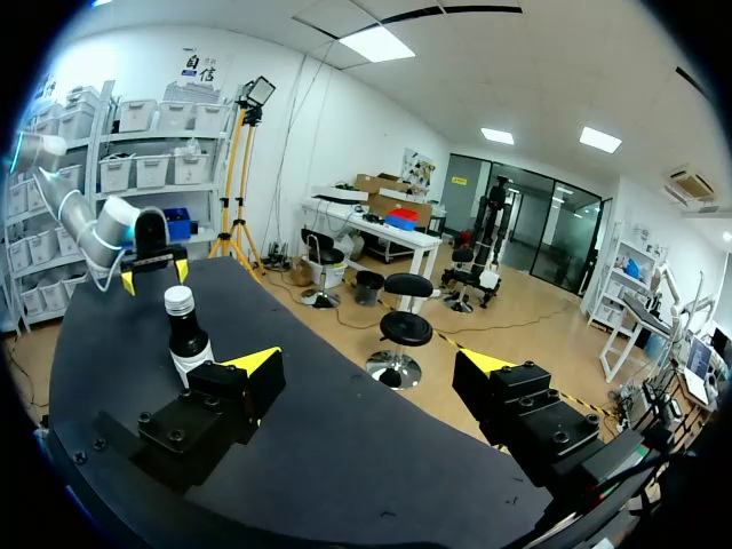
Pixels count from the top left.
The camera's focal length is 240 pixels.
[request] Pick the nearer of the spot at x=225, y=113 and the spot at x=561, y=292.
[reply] the spot at x=225, y=113
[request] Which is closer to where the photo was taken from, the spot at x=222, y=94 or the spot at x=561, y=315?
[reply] the spot at x=222, y=94
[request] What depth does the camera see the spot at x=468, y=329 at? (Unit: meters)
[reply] approx. 2.14 meters
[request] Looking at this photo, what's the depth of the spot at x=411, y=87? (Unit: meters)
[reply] approx. 2.60 meters
